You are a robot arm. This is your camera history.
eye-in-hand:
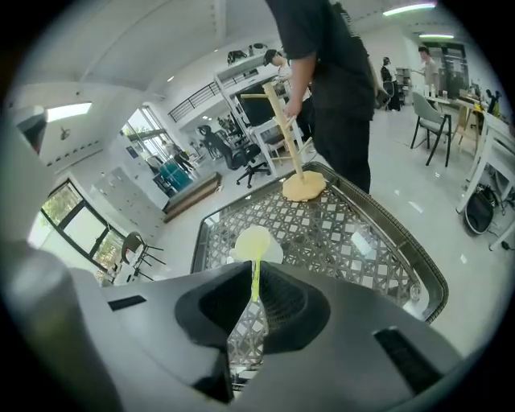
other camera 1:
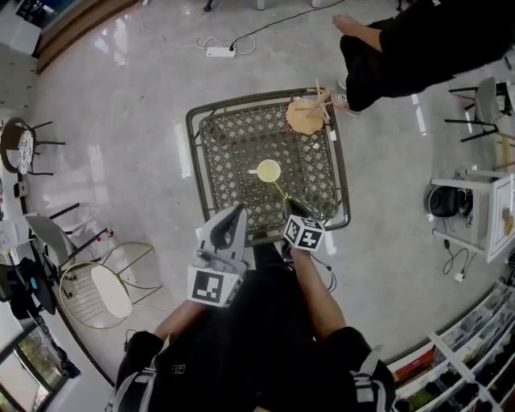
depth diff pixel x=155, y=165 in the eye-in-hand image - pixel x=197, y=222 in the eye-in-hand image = 1.45 meters
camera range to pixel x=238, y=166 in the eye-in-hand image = 1.83 meters
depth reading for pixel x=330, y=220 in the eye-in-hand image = 0.30 meters
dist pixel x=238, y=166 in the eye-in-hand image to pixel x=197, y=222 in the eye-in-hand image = 1.16 meters
